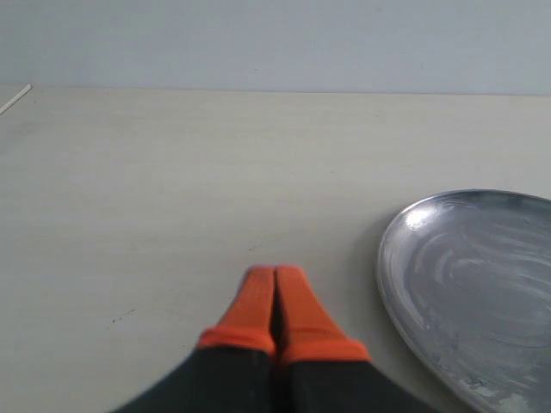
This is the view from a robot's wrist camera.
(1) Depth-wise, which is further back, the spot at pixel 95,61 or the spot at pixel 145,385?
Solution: the spot at pixel 95,61
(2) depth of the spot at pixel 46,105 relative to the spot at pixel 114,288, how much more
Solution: 0.269 m
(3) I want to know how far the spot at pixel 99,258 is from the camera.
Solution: 0.367 m
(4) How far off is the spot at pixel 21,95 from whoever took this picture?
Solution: 0.638 m
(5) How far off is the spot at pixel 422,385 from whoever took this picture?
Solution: 0.279 m
